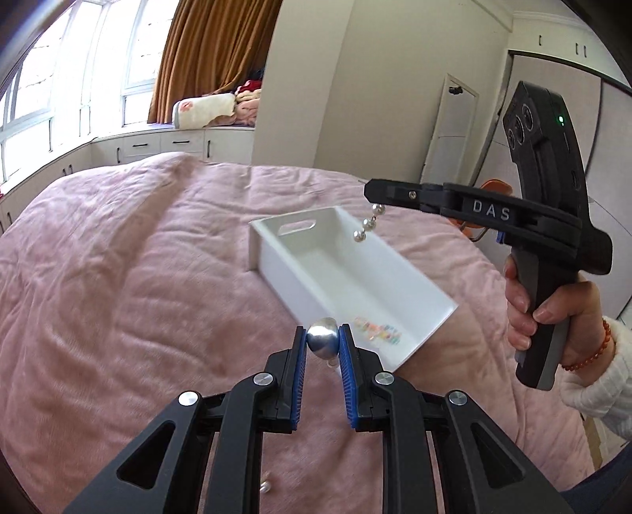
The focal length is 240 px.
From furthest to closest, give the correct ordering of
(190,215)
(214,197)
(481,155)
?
(481,155), (214,197), (190,215)

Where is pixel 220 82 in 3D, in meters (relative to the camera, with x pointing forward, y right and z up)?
(1.455, -0.825, 1.606)

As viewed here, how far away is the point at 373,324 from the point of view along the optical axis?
38.3cm

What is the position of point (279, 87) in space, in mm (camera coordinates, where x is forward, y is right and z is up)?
(1025, -209, 1011)

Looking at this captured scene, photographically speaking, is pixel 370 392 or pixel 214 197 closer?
pixel 370 392

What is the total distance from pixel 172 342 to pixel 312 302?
0.186 m

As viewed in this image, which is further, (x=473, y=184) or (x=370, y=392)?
(x=473, y=184)

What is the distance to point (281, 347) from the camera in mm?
311

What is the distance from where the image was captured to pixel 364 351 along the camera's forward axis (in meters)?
0.102

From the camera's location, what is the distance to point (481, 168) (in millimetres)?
1591

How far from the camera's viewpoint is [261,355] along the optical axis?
0.958 feet

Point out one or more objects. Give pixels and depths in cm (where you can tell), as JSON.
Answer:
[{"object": "white tray", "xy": [277, 267]}, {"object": "small loose earring", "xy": [265, 487]}, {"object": "silver ball earring", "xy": [322, 342], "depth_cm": 12.2}]

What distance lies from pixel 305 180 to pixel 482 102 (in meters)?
1.803

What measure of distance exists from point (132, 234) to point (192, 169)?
1.358ft

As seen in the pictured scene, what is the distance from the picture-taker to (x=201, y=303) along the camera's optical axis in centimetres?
31.5

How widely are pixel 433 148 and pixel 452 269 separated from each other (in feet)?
4.535

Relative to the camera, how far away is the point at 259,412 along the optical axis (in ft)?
0.219

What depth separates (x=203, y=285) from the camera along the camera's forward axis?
0.339 metres
